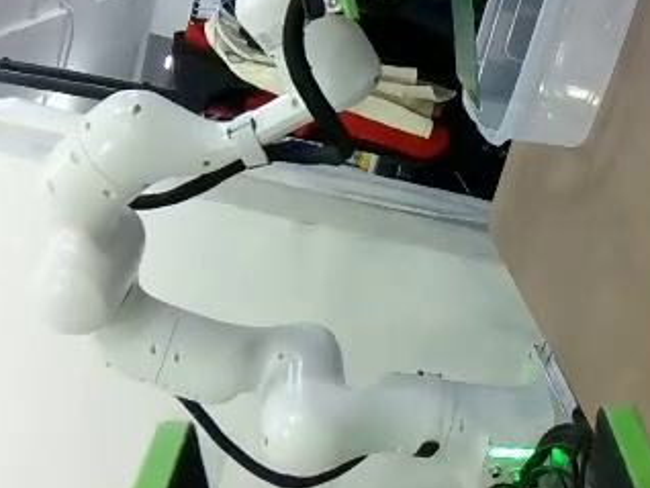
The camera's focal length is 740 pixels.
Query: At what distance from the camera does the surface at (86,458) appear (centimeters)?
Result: Roughly 231 cm.
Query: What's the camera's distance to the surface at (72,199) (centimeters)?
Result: Roughly 73 cm.
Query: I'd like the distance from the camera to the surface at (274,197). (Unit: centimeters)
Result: Roughly 207 cm.
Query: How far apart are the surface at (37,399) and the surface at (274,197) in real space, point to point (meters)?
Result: Roughly 1.02 m.
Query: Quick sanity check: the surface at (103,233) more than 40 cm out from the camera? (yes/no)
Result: Yes.
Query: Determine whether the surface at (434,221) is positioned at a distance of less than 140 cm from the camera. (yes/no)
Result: No.
